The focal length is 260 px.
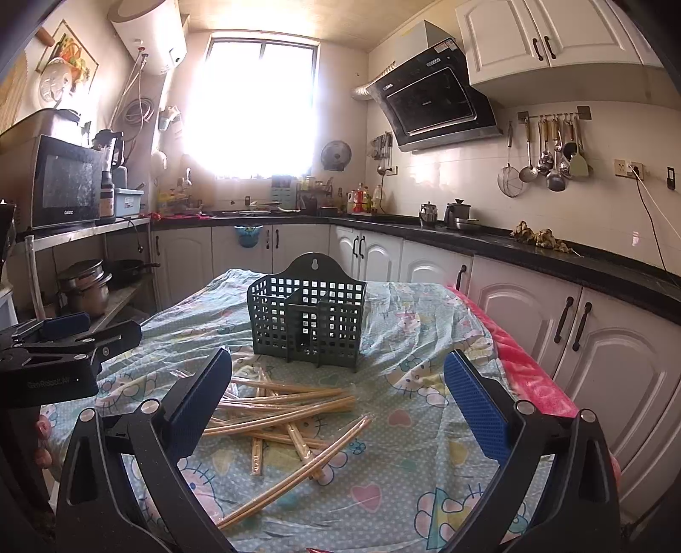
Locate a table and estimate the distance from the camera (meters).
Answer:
(425,488), 0.175 meters

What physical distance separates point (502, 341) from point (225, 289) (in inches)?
28.49

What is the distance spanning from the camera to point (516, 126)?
942 millimetres

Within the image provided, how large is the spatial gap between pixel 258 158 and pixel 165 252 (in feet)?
3.812

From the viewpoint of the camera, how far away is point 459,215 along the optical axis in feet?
4.255

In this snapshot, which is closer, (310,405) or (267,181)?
(310,405)

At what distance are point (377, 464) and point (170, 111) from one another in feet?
7.736

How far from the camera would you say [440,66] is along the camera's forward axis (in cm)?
97.4

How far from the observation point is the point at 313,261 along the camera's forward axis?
42.6 cm

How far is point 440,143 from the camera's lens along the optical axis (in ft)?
4.689

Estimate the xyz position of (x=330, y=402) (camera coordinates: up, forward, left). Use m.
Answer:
(-0.146, 0.286, 0.010)

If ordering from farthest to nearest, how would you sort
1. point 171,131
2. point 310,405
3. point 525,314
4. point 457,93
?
point 171,131 → point 457,93 → point 525,314 → point 310,405

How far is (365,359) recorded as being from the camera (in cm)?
40.8

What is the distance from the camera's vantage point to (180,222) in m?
1.408

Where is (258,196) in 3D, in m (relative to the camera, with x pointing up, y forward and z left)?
(0.704, 2.087, 0.687)

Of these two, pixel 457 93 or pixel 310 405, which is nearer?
pixel 310 405

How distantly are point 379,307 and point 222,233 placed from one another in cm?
129.4

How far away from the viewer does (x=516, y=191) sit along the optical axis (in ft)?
3.384
